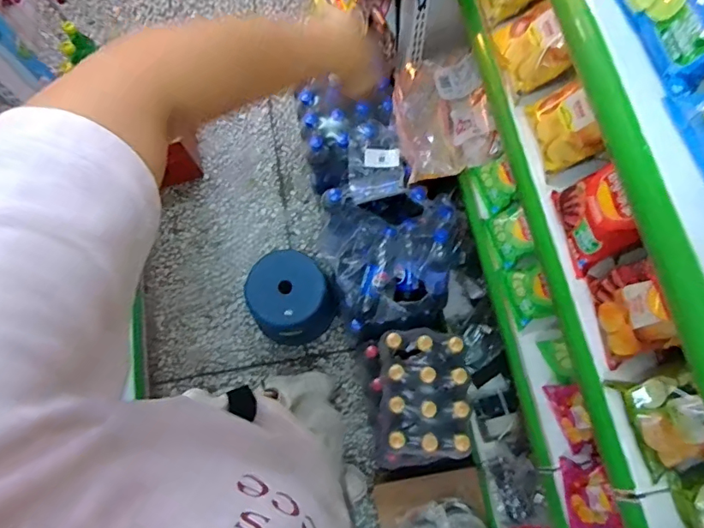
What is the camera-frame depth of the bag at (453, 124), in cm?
106.7
